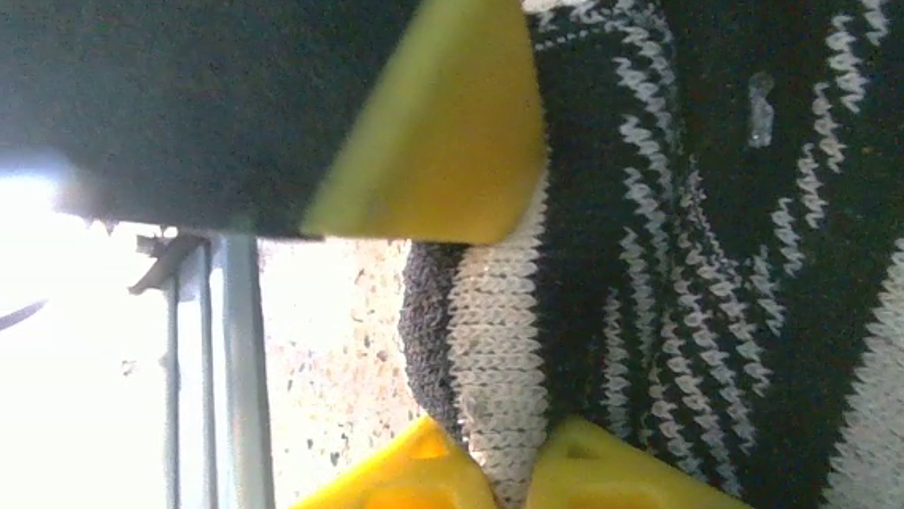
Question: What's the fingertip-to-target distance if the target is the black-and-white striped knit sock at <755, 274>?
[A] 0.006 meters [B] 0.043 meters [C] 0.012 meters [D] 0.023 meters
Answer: B

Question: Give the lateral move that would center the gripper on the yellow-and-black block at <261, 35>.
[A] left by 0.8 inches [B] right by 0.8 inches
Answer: A

